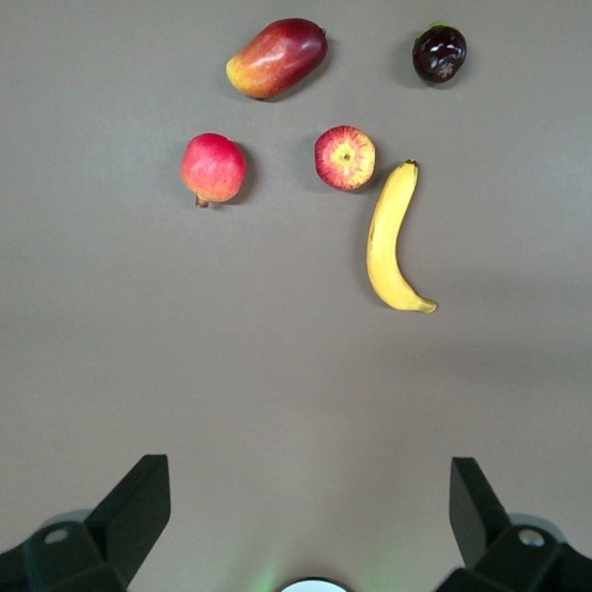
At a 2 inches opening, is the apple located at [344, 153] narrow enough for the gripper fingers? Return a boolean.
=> false
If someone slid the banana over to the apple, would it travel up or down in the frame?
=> up
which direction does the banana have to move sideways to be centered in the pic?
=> left
